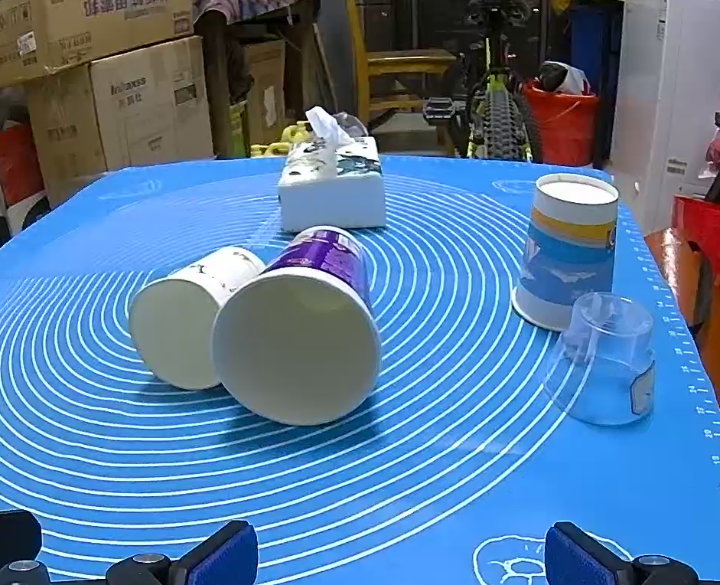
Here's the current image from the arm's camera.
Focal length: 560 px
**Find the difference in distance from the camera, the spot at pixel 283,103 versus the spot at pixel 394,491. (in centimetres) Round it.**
166

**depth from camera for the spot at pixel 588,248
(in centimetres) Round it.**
32

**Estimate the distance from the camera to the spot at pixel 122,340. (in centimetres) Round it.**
37

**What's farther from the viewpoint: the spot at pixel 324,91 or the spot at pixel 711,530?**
spot at pixel 324,91

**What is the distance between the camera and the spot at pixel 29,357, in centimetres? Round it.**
36

